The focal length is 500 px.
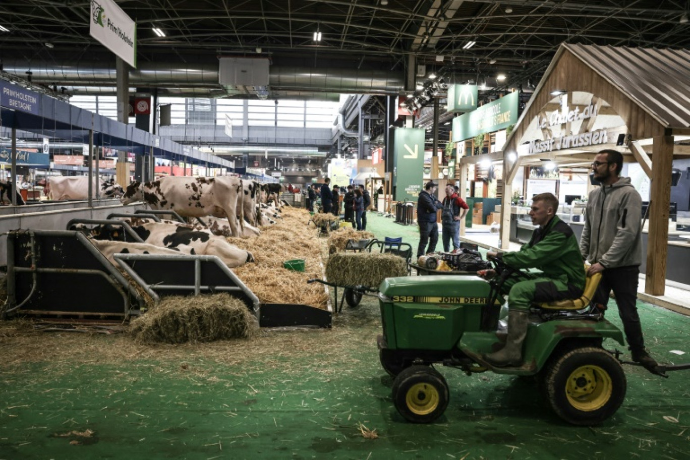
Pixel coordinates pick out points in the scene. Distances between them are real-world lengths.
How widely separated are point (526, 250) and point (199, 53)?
21.1 metres

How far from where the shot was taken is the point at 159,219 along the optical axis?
922 cm

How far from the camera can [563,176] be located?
2248cm

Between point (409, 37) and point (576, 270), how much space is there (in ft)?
56.5

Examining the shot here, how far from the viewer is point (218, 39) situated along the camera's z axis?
20453 millimetres

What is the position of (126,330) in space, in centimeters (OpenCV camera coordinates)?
(-243, 112, 559)

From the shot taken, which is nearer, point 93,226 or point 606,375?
point 606,375

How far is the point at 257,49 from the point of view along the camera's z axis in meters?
19.4

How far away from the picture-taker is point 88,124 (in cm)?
1115

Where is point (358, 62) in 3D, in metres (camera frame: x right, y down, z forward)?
(0.59, -7.43, 22.25)

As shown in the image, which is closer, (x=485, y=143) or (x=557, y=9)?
(x=557, y=9)

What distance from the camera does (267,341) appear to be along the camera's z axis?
541 cm

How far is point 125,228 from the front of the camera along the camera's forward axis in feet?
24.9

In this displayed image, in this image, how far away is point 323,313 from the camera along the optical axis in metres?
5.93

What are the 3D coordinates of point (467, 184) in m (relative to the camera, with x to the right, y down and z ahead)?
(7.24, -2.69, 29.53)

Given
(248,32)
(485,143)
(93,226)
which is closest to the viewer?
(93,226)

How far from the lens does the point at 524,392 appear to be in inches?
167

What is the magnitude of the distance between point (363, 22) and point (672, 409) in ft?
58.7

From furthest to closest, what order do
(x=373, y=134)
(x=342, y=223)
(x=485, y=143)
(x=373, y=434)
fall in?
(x=373, y=134)
(x=485, y=143)
(x=342, y=223)
(x=373, y=434)

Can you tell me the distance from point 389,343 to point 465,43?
737 inches

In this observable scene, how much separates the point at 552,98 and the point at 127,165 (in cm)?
1562

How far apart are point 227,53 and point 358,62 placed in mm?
5745

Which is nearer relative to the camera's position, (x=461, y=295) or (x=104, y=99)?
(x=461, y=295)
